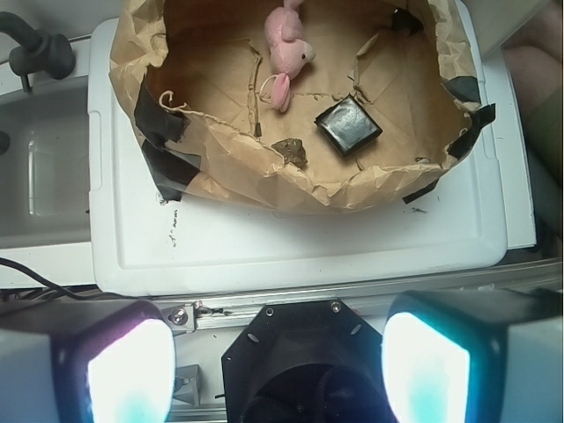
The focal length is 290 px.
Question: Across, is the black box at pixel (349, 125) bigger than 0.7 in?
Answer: yes

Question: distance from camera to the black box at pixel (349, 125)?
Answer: 26 cm

